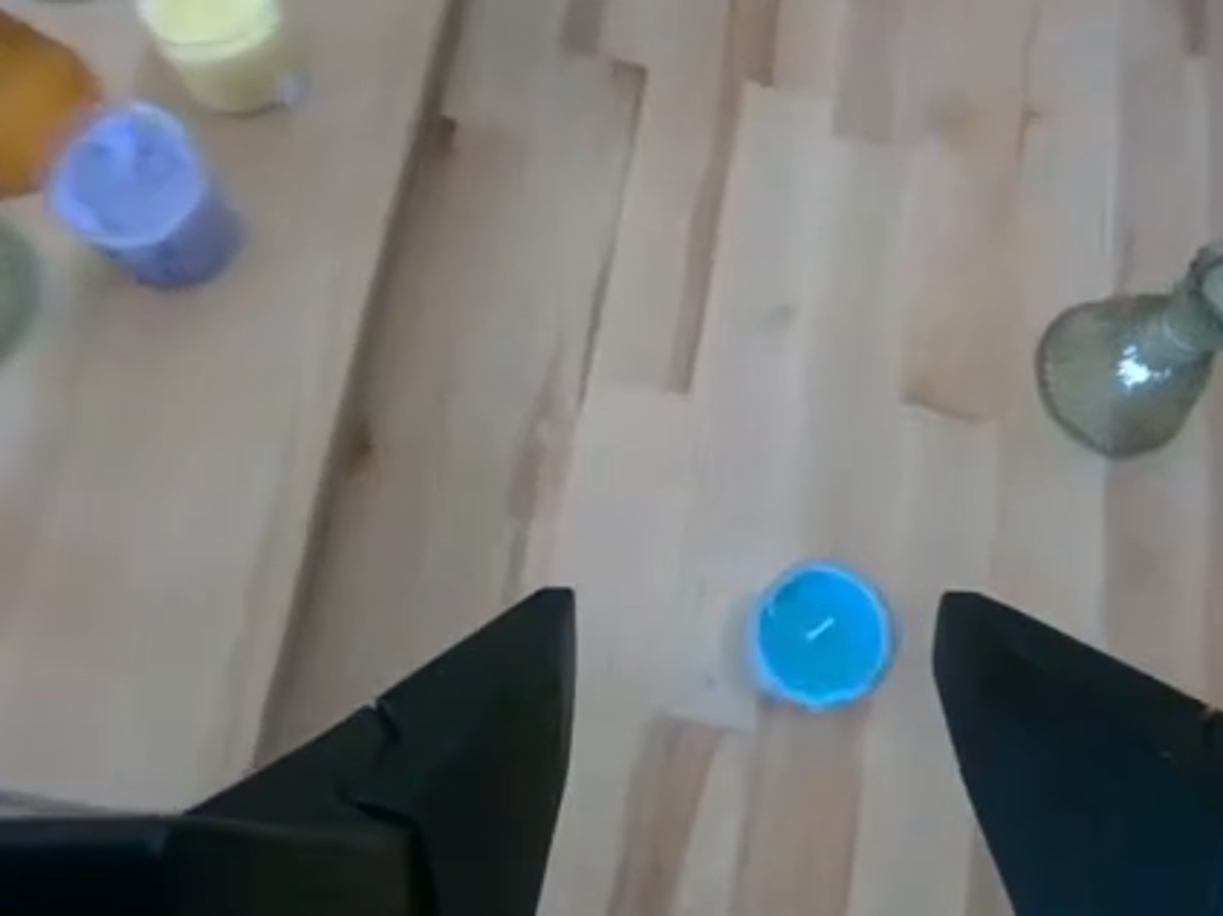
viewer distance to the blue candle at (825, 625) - 33.8 centimeters
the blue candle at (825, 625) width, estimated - 5.0 centimeters
